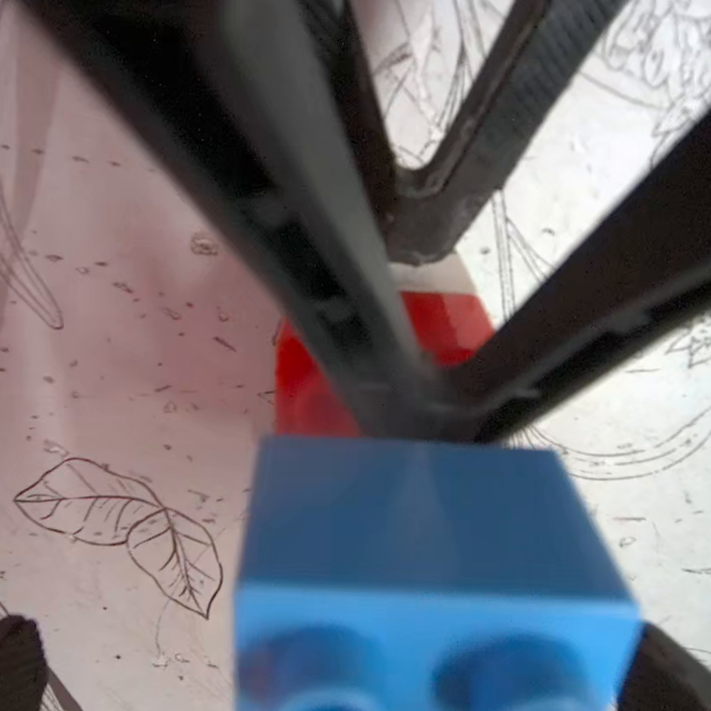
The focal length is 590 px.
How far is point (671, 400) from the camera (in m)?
0.15
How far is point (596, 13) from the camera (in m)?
0.07
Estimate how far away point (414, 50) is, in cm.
11.8
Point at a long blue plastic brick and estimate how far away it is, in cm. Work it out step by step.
Position in the image: (437, 613)
Edges: (237, 646), (634, 646)
Size in the image = 634 − 237 = 397 px
Real size ≈ 3.1 cm
Distance = focal length × real size ÷ size in the image = 590 × 3.1 ÷ 397 = 4.6 cm
